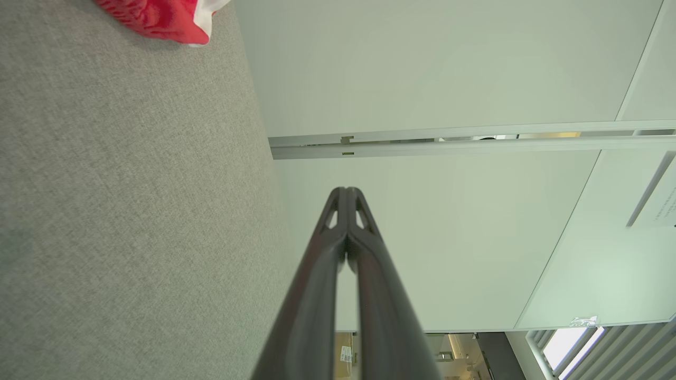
From where this photo was taken, how far away is pixel 312,163? In centimetres, please.
80.3 cm
Which is nearer to the camera, would you say: pixel 443,171 or pixel 133,24?
pixel 133,24
closest to cam between pixel 472,155 and pixel 538,265?
pixel 472,155
Who's farther from the camera here, pixel 107,343 or pixel 603,22?
pixel 603,22
What distance is there between pixel 443,171 and pixel 107,343? In centimetres, please.
80.9 cm
I need the actual distance from pixel 472,155 to pixel 133,24, not the on-screen one. In centimetres, please.
80.5 cm
